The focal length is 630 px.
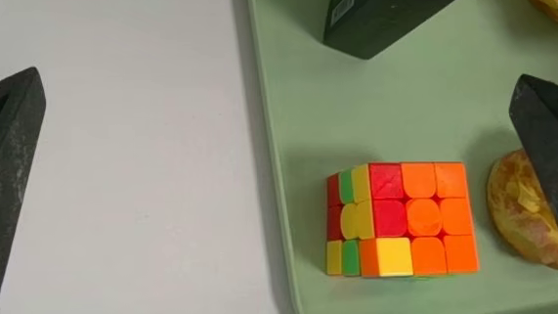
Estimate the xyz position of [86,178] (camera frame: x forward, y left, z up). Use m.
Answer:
(0.325, 0.101, -0.011)

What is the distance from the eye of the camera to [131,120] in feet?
1.113

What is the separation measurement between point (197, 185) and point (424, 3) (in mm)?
151

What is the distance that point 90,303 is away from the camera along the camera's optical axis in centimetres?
31.3

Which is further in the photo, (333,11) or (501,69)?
(501,69)

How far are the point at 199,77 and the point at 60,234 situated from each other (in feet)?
0.377

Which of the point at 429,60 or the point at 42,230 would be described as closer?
the point at 42,230

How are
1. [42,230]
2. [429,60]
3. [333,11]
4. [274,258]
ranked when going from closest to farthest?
[42,230], [274,258], [333,11], [429,60]

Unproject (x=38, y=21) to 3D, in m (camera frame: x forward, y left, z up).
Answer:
(0.334, 0.133, 0.075)

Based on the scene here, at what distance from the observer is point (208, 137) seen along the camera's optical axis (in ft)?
1.153

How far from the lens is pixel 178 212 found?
1.106 ft

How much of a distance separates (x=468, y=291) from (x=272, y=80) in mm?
166

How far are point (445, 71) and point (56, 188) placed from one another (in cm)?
24.8

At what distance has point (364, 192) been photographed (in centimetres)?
31.6

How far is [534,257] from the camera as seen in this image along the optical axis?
381mm

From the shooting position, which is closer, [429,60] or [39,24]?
[39,24]

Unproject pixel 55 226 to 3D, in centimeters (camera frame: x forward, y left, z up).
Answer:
(31.5, 11.4, -3.5)

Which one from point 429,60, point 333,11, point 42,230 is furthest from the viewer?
point 429,60

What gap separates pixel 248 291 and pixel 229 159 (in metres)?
0.072

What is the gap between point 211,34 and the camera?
365 millimetres

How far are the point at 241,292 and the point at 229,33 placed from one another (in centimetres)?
14.8

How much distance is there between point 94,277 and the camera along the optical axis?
0.317 meters

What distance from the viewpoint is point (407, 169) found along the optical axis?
1.050 feet
